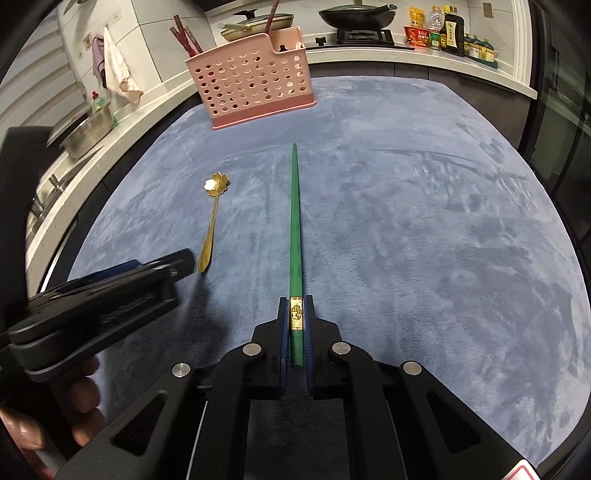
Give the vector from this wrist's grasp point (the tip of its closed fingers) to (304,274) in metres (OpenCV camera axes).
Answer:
(0.004, -0.018, 0.030)

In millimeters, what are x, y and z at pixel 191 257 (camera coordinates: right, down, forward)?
(-76, 7, 151)

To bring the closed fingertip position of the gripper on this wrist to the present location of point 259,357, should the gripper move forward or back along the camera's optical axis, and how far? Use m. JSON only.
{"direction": "back", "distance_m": 0.060}

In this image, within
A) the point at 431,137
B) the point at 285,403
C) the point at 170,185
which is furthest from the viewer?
the point at 170,185

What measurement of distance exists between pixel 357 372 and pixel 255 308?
0.102 metres

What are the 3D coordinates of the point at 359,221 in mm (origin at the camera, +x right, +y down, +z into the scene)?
(49, -21, 175)

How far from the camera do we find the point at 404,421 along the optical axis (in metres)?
0.047

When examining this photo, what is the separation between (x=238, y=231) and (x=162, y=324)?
0.340 ft

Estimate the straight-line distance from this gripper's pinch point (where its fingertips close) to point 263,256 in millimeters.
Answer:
61

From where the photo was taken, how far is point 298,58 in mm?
257

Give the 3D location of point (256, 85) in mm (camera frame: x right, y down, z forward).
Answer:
(-64, -254, 286)

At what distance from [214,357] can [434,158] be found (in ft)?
0.911

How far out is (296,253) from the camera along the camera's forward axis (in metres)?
0.156

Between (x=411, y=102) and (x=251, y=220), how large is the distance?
337mm

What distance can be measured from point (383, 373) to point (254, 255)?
0.133m

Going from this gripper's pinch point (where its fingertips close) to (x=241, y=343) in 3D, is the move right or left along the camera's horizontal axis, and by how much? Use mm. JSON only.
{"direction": "left", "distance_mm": 38}

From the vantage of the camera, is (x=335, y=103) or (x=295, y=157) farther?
(x=335, y=103)

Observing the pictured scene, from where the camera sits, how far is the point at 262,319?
0.146 metres

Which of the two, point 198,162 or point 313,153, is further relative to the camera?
point 198,162

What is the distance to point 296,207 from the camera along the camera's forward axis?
187 mm

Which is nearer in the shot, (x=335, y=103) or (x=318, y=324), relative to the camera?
(x=318, y=324)

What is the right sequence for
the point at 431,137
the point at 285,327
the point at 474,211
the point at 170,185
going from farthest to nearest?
the point at 170,185 > the point at 431,137 > the point at 474,211 > the point at 285,327

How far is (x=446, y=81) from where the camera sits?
48.7 cm

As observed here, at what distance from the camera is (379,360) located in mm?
116

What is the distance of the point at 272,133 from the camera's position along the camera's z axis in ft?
0.948

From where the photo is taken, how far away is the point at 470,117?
0.840 ft
